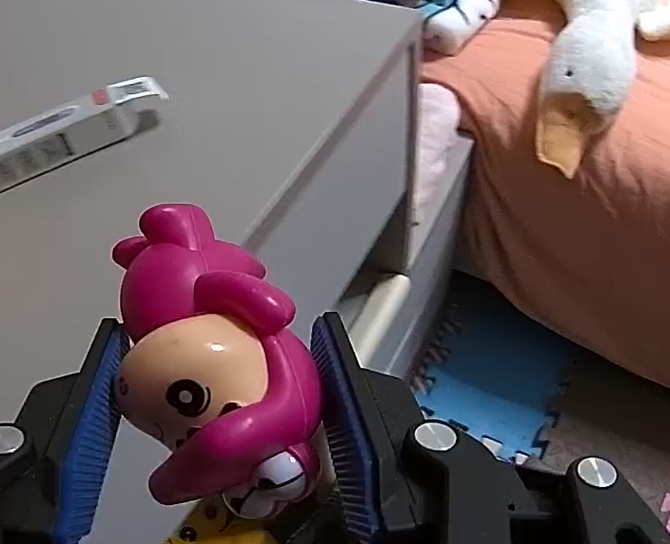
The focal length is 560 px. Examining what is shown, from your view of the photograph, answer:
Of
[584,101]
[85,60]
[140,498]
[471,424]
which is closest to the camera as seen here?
[140,498]

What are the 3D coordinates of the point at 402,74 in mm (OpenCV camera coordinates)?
(54, -144, 395)

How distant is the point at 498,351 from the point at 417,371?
0.163m

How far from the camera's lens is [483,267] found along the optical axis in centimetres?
93.5

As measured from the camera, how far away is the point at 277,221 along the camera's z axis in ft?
0.939

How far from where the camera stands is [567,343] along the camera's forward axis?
1.032 metres

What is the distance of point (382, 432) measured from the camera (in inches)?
3.45

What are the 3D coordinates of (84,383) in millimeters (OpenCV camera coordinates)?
(-43, 21, 91)

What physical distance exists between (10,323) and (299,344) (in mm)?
193

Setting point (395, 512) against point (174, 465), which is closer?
point (395, 512)

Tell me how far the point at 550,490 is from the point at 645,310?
2.875 ft

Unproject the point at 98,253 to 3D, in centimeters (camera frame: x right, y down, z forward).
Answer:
(-11.7, -0.8, 26.0)

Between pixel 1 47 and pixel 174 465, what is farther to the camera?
pixel 1 47

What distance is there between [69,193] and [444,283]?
2.577 ft

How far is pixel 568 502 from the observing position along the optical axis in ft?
0.248

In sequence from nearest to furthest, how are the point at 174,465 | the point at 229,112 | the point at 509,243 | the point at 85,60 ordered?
the point at 174,465, the point at 229,112, the point at 85,60, the point at 509,243

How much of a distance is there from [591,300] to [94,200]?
2.659 ft

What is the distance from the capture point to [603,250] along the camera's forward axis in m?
0.783

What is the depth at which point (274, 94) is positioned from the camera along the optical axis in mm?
331

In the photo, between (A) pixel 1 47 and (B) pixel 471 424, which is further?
(B) pixel 471 424

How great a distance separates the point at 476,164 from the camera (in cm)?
79.9

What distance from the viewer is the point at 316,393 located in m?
0.106

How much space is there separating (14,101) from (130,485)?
0.956ft
